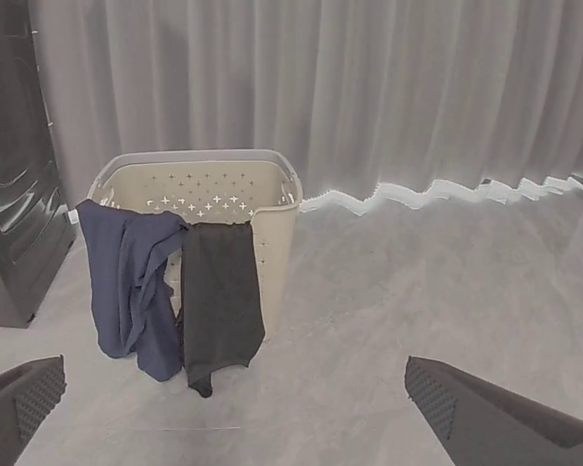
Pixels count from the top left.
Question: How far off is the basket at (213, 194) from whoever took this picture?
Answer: Around 81.6 cm

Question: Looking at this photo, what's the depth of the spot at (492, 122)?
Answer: Around 123.4 cm

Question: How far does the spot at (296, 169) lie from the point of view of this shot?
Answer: Around 119.8 cm

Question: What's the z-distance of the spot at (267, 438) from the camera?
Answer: Around 62.1 cm

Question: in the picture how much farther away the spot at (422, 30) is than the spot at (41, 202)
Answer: Around 24.9 cm

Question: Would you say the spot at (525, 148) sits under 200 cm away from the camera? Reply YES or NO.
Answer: YES

